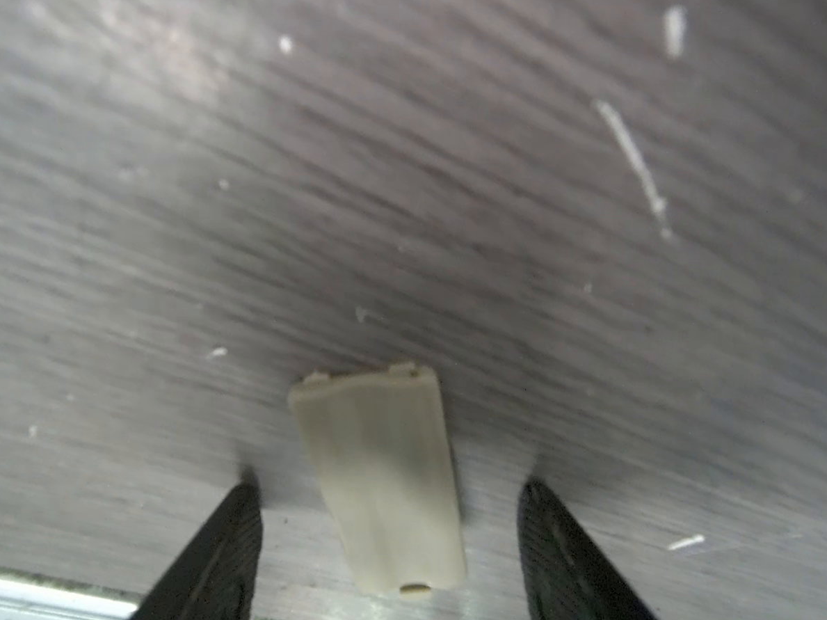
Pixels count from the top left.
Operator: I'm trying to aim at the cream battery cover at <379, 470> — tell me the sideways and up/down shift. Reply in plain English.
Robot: Move the gripper 0.1 centimetres to the left and 1.7 centimetres up.
